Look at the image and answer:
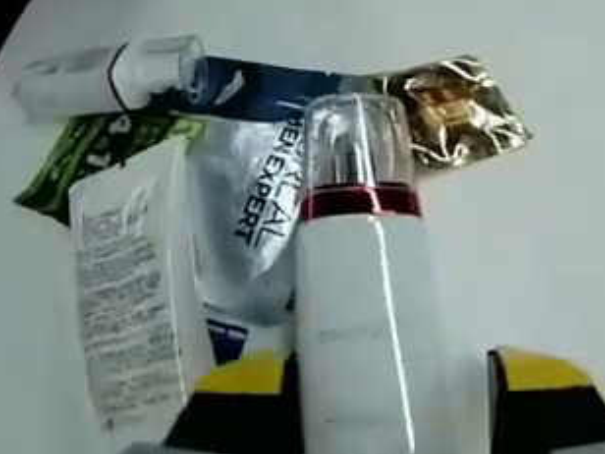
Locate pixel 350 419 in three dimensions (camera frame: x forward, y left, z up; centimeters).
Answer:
(9.1, -0.9, -4.6)

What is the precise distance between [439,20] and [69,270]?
0.23 m

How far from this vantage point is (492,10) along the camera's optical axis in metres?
0.21

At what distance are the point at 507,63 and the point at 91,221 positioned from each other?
0.21m

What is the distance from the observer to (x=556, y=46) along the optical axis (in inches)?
7.36

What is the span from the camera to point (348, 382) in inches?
3.69

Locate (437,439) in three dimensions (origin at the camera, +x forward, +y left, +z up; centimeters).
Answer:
(8.8, -3.0, -5.3)

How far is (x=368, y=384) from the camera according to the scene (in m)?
0.09

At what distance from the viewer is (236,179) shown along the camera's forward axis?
0.17 metres

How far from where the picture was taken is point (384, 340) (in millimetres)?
96

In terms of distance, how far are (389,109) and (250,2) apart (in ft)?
0.51

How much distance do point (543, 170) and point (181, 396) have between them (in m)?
0.16

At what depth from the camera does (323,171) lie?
0.13 m

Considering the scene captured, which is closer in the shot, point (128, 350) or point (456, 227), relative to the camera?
point (128, 350)

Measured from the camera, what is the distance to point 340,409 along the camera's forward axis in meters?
0.09

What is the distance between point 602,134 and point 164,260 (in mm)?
199

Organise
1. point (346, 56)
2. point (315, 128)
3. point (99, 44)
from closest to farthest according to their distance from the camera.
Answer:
1. point (315, 128)
2. point (346, 56)
3. point (99, 44)

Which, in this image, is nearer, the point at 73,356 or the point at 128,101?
the point at 73,356

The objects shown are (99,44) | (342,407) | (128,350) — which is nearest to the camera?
(342,407)

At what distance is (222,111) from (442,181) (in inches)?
4.08

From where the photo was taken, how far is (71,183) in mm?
182

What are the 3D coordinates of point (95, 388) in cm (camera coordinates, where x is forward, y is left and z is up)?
(11.5, 6.9, -5.3)

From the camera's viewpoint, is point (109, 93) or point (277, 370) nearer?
point (277, 370)
